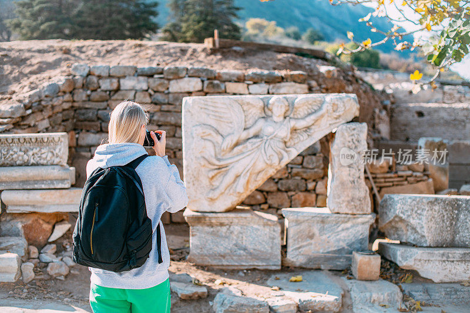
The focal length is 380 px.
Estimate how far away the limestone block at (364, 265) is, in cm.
362.9
